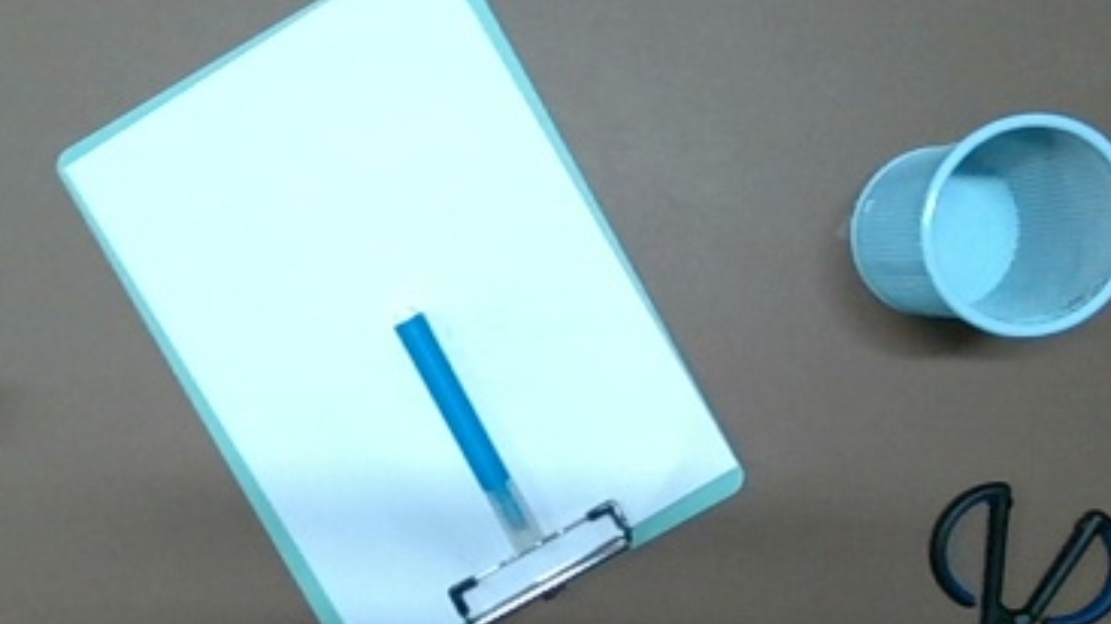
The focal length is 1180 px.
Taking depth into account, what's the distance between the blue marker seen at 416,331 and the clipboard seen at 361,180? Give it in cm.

approx. 7.9 centimeters

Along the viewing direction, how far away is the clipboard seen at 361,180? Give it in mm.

approx. 574 millimeters

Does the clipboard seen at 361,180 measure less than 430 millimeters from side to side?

yes

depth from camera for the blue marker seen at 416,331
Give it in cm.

approx. 56.8 centimeters

